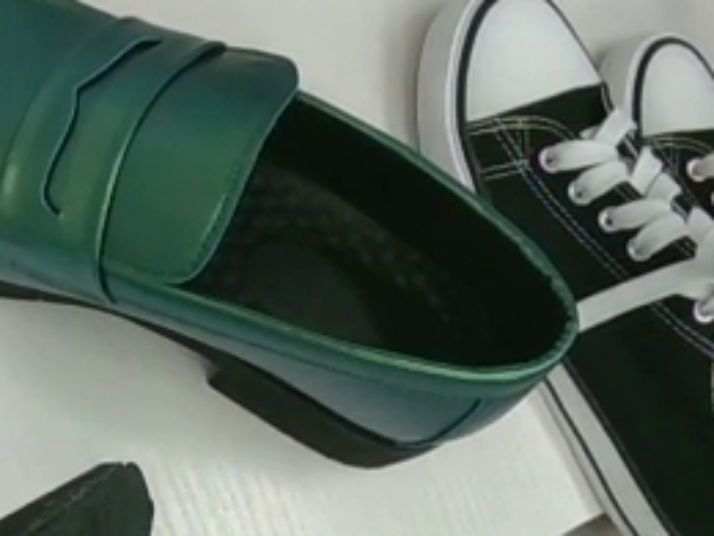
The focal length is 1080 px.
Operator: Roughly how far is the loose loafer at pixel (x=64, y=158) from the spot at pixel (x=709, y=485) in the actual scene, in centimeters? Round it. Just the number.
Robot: 27
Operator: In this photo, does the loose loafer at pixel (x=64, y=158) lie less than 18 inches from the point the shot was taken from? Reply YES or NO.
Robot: YES
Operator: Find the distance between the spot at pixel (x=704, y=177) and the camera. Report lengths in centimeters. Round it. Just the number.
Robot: 46
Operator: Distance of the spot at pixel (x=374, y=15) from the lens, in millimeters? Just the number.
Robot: 451
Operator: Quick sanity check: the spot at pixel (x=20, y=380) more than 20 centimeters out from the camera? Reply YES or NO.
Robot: YES
